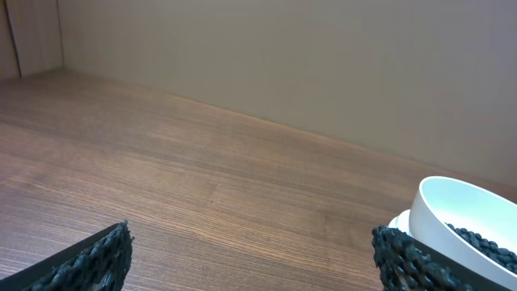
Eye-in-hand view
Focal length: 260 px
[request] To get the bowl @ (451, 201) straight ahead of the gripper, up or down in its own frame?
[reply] Down.
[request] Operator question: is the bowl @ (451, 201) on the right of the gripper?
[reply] yes
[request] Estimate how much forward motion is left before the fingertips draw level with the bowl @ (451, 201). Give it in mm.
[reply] 210 mm forward.
